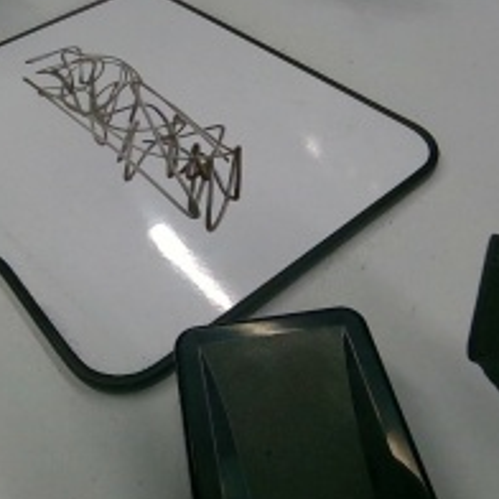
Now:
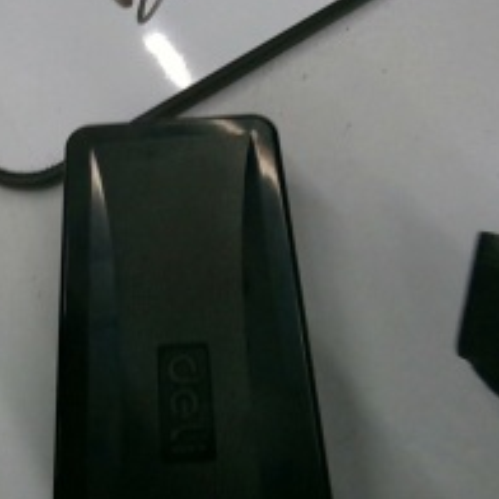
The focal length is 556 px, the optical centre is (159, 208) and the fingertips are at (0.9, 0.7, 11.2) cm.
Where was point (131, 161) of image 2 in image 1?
[236, 356]
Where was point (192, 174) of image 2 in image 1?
[297, 365]
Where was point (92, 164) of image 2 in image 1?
[201, 361]
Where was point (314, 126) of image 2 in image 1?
[383, 311]
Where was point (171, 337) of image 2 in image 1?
out of view
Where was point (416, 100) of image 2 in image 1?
[470, 281]
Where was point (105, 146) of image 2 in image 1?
[211, 344]
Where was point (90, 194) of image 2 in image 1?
[203, 389]
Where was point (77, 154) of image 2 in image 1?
[186, 353]
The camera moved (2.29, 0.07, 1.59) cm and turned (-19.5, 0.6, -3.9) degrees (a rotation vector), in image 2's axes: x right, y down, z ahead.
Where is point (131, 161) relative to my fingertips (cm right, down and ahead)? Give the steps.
Match in image 1: (236, 356)
Lens distortion: small
With the camera's turn undone = (236, 356) rotated by (19.5, -0.6, 3.9) degrees = (224, 168)
Disparity in x = 224 - 131 = 93 px
Pixels from centre = 224 - 159 = 65 px
Depth = (focal length × move right - pixels from centre × move ahead) / disparity = (556 × 2.29 - 65 × 1.59) / 93 = (1273.24 - 103.35) / 93 = 1169.89 / 93 = 12.6 cm
Right of the camera = (x - centre x) × depth / focal length = (131 - 159) × 12.6 / 556 = -0.6 cm
Down from the camera = (y - centre y) × depth / focal length = (161 - 208) × 12.6 / 556 = -1.1 cm
From the fingertips = (right, down, depth) - fingertips = (-0.6, -1.1, 12.6) - (0.9, 0.7, 11.2) = (-1.5, -1.8, 1.4) cm
Between the fingers? no
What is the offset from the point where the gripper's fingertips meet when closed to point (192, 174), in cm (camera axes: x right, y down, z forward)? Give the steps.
Match in image 1: (297, 365)
Lens distortion: small
With the camera's turn undone = (297, 365) rotated by (19.5, -0.6, 3.9) degrees = (281, 180)
Disparity in x = 281 - 192 = 89 px
Pixels from centre = 281 - 159 = 122 px
Depth = (focal length × move right - pixels from centre × move ahead) / disparity = (556 × 2.29 - 122 × 1.59) / 89 = (1273.24 - 193.98) / 89 = 1079.26 / 89 = 12.1 cm
Right of the camera = (x - centre x) × depth / focal length = (192 - 159) × 12.1 / 556 = 0.7 cm
Down from the camera = (y - centre y) × depth / focal length = (174 - 208) × 12.1 / 556 = -0.7 cm
From the fingertips = (right, down, depth) - fingertips = (0.7, -0.7, 12.1) - (0.9, 0.7, 11.2) = (-0.2, -1.4, 0.9) cm
Between the fingers? maybe
